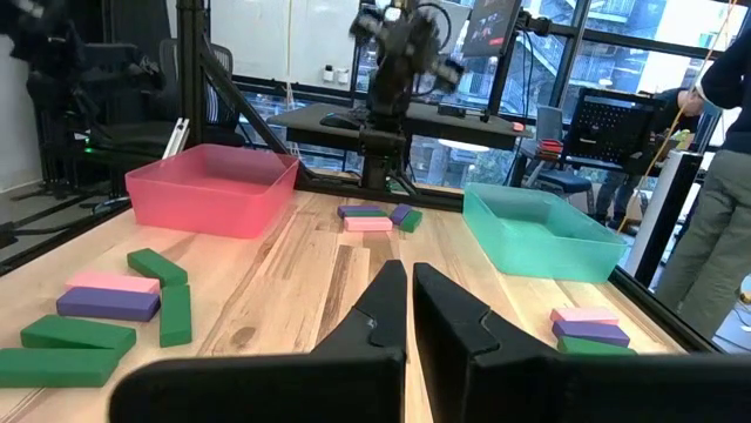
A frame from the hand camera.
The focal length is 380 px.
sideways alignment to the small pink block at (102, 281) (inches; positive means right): -11.0
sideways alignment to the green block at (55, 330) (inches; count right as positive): -10.5
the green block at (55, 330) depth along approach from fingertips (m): 0.147
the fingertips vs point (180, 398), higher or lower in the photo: higher
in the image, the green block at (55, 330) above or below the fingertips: below
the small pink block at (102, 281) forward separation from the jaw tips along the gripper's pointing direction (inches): 8.6
